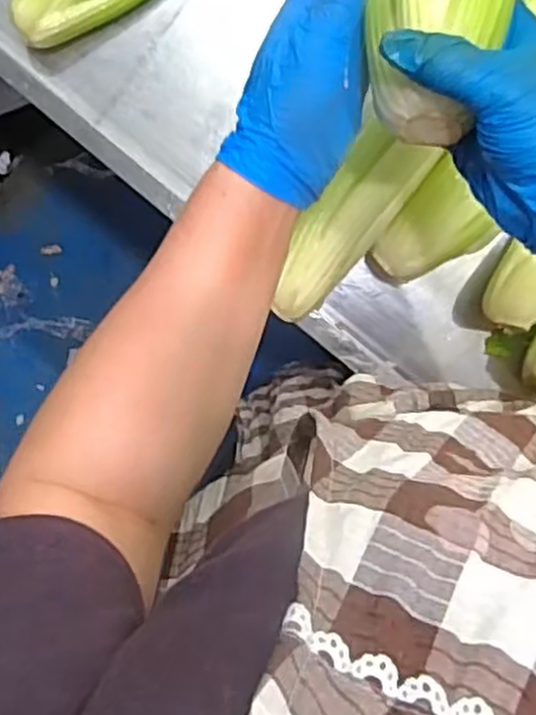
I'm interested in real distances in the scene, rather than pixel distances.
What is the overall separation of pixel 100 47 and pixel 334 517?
486 mm

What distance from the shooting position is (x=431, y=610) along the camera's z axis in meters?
0.232

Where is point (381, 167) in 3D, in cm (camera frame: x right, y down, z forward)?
(8.0, -13.6, 51.8)

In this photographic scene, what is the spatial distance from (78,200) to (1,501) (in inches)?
45.19

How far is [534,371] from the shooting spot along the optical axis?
56.5cm

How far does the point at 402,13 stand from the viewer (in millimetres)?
374

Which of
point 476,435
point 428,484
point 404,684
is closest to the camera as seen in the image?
point 404,684

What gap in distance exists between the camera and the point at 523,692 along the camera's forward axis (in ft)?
0.728

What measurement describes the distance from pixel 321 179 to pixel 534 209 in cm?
11.2

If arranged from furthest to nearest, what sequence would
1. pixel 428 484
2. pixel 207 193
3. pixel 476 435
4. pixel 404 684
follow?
pixel 207 193 → pixel 476 435 → pixel 428 484 → pixel 404 684

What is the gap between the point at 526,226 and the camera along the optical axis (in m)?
0.372

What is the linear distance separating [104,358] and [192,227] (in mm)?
82

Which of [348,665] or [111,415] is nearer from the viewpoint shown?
[348,665]

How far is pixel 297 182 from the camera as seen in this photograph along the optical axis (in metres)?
0.392

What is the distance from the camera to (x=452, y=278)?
60.2 centimetres

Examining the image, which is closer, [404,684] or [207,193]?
[404,684]

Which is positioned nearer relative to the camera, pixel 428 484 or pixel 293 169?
pixel 428 484

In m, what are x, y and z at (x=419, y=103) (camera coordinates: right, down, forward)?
(0.079, -0.134, 0.381)

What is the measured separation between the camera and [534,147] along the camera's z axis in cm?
35.2

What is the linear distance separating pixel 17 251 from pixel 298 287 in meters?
1.049

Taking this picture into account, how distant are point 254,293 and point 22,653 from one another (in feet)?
0.702

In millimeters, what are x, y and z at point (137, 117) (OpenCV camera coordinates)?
(-108, -200, 592)

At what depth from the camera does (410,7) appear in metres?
0.369
